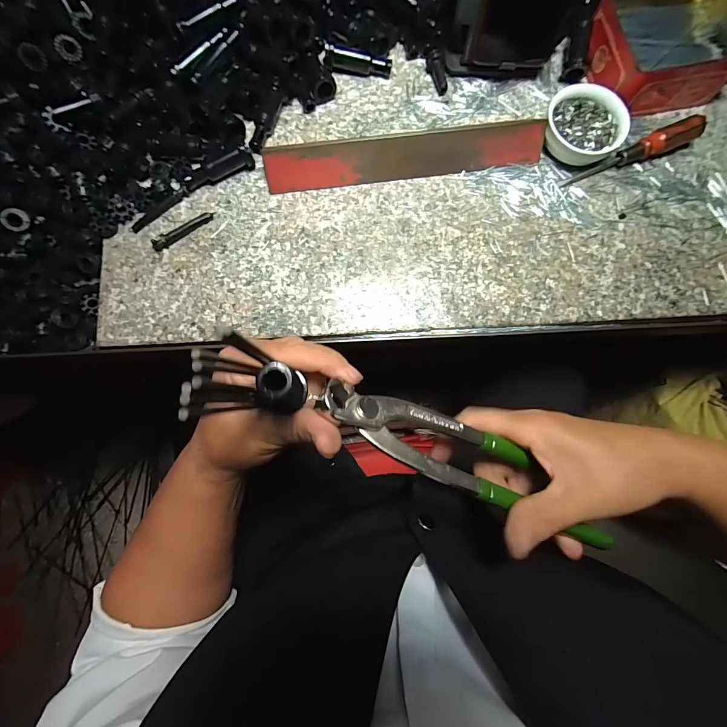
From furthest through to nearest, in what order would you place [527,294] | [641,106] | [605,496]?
[641,106] > [527,294] > [605,496]

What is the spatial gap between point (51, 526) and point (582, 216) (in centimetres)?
147.1

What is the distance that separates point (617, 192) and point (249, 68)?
1.225 feet

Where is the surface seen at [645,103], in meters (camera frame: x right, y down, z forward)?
(0.286, -0.263, 0.355)

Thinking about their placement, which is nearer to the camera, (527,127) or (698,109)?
(527,127)

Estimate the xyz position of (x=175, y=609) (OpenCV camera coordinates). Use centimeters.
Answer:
(-12.8, 16.8, 23.9)

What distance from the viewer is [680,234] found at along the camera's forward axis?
33.5cm

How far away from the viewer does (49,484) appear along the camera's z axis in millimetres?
1066

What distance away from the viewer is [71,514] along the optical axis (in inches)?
41.34

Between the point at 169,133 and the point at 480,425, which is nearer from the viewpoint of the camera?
the point at 480,425

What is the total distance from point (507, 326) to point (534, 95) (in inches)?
9.76

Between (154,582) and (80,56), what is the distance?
431mm

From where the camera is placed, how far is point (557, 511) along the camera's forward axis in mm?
189

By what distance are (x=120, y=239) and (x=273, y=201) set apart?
0.143m

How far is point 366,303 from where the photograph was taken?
315 mm

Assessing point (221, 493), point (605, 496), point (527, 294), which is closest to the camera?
point (605, 496)

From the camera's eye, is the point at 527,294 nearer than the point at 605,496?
No

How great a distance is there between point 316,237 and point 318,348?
0.564ft

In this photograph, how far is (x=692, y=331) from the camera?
0.360m

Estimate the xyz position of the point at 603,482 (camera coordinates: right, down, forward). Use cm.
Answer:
(13.2, 6.5, 19.2)

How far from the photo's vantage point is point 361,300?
1.035 feet

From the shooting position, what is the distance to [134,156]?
1.042 feet

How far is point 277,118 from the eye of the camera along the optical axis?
345mm
